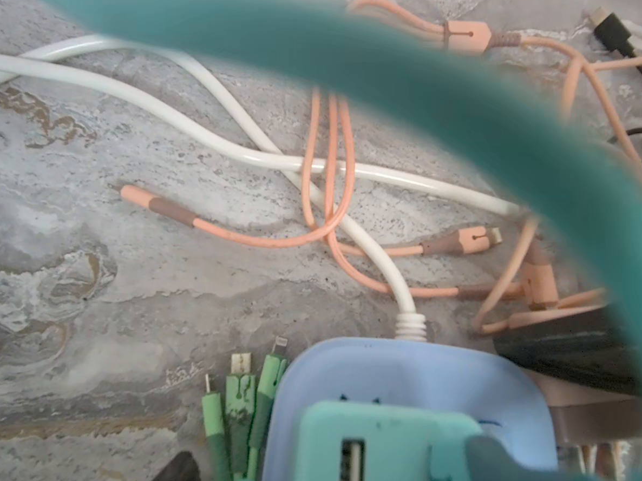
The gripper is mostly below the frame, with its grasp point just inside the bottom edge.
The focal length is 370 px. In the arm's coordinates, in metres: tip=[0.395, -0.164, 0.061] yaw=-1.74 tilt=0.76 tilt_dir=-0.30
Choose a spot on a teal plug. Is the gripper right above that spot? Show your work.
Teal plug: pixel (386, 477)
Going straight down, the gripper lands at: (332, 470)
Gap right in the picture ≈ 0.007 m
Gap up in the picture ≈ 0.004 m
Picture right, in the arm's axes = (cos(yaw), sin(yaw)) = (cos(-1.74), sin(-1.74)) = (-0.168, -0.986)
Picture up, in the arm's axes = (-sin(yaw), cos(yaw)) = (0.986, -0.168)
Move = gap right × picture right + gap up × picture up = 0.007 × (-0.168, -0.986) + 0.004 × (0.986, -0.168) = (0.003, -0.008) m
Goal = tip + move = (0.395, -0.164) + (0.003, -0.008) = (0.398, -0.172) m
Length of the move = √(0.003² + (-0.008)²) = 0.009 m
Lined up (within 0.02 m)? 0.009 < 0.02, so yes
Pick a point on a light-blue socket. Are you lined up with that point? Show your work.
Light-blue socket: pixel (416, 371)
Going straight down, the gripper lands at: (332, 470)
Gap right in the picture ≈ 0.032 m
Gap up in the picture ≈ 0.022 m
Picture right, in the arm's axes = (cos(yaw), sin(yaw)) = (cos(-1.74), sin(-1.74)) = (-0.168, -0.986)
Picture up, in the arm's axes = (-sin(yaw), cos(yaw)) = (0.986, -0.168)
Move = gap right × picture right + gap up × picture up = 0.032 × (-0.168, -0.986) + 0.022 × (0.986, -0.168) = (0.016, -0.035) m
Goal = tip + move = (0.395, -0.164) + (0.016, -0.035) = (0.411, -0.199) m
Length of the move = √(0.016² + (-0.035)²) = 0.038 m
Lined up (within 0.02 m)? 0.038 ≥ 0.02, so no
